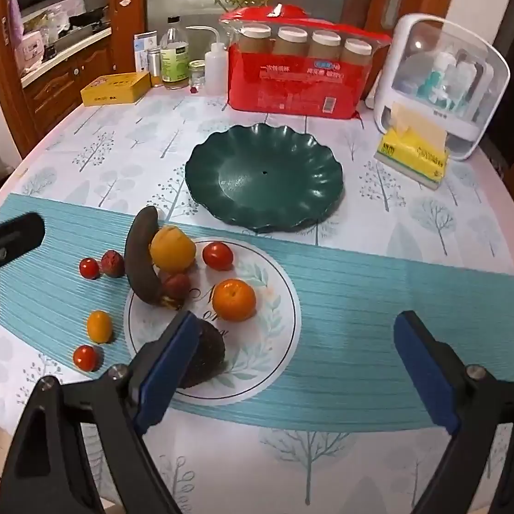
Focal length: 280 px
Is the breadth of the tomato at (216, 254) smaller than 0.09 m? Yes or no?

Yes.

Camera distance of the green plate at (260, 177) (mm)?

426 mm.

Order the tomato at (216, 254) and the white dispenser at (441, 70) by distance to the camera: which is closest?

The tomato.

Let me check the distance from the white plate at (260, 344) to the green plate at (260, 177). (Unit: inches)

9.9 in.

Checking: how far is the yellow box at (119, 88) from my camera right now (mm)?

518 mm.

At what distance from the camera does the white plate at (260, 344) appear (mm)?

283 mm.

